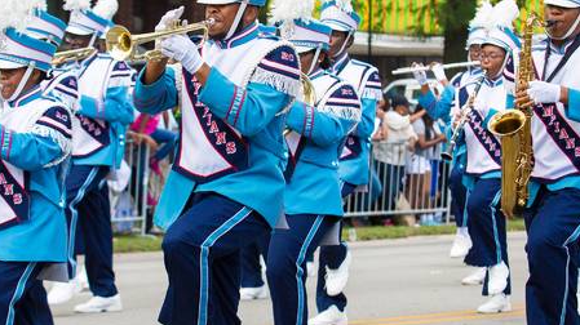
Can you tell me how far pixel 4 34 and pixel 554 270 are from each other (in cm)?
289

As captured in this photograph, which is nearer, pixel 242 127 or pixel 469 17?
pixel 242 127

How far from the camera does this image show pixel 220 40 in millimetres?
7302

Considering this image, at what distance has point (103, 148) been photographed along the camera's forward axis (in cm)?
1186

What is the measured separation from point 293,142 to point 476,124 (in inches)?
151

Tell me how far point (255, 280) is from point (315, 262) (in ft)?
9.59

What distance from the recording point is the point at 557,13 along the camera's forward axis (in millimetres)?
8047

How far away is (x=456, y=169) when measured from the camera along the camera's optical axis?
14766mm

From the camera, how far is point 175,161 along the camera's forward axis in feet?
23.9

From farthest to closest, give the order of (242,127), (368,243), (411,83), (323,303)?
1. (411,83)
2. (368,243)
3. (323,303)
4. (242,127)

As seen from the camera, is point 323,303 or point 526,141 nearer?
point 526,141

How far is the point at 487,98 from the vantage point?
12.7 meters

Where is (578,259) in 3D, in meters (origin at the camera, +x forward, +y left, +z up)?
(8.24, -1.46, -0.49)

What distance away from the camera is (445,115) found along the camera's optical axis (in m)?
14.1

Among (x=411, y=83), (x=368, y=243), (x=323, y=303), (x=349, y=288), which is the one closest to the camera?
(x=323, y=303)

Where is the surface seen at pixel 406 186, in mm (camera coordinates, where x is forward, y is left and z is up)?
(20836, -1492, -306)

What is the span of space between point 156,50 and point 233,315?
4.00 feet

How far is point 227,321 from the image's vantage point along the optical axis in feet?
23.5

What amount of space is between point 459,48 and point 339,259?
17.9 m

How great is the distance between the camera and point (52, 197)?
7676 mm

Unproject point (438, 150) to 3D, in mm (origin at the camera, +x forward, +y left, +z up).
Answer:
(21255, -1945, 161)

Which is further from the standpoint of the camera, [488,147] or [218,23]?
[488,147]

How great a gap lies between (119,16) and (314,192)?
1741cm
